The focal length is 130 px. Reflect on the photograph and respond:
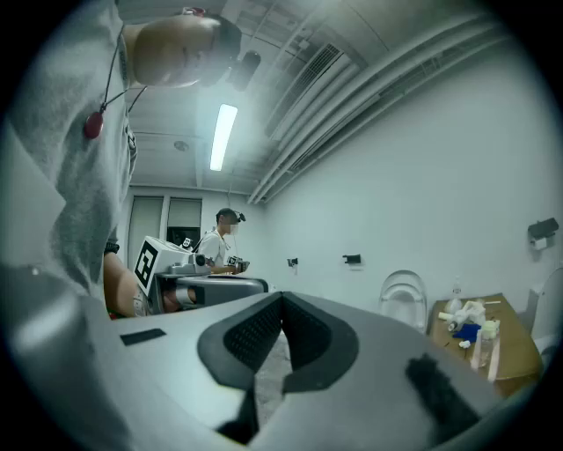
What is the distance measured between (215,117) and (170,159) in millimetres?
1263

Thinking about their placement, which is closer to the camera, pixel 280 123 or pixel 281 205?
pixel 280 123

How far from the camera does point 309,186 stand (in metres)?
2.048

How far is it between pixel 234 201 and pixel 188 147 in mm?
1809

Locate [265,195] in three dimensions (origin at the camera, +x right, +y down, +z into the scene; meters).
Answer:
(-0.455, -0.786, 3.373)

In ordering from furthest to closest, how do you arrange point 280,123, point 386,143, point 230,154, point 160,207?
point 160,207 > point 230,154 > point 280,123 > point 386,143

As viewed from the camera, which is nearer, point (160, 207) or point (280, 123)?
point (280, 123)

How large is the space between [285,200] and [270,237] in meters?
0.975

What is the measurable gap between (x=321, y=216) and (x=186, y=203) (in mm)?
2870

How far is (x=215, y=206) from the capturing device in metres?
2.883

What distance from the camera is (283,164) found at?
2.075 meters

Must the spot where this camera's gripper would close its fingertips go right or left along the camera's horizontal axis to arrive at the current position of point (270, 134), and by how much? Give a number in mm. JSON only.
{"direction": "left", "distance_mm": 154}

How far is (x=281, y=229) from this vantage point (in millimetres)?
2732

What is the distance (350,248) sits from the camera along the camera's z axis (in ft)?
4.579

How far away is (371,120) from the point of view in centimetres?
112.6

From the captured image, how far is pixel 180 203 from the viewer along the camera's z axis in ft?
8.395

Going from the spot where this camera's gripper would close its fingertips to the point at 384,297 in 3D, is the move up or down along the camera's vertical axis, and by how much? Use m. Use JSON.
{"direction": "down", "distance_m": 0.501}

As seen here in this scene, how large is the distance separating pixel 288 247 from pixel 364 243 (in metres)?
1.451

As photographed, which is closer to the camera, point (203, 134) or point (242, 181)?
point (203, 134)

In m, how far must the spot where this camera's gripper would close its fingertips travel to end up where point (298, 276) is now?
2.215

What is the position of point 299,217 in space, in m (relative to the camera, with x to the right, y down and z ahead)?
(0.284, -0.139, 2.220)

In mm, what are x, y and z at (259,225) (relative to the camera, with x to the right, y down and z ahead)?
(-568, -8, 3264)

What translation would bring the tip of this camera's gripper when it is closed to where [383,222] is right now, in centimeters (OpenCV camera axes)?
(98.0, -8.2, 98.8)

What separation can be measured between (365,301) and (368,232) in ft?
2.417

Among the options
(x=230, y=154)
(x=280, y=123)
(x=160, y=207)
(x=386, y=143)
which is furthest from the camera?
(x=160, y=207)

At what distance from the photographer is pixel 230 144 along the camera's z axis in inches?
72.19

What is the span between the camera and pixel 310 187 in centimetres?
201.6
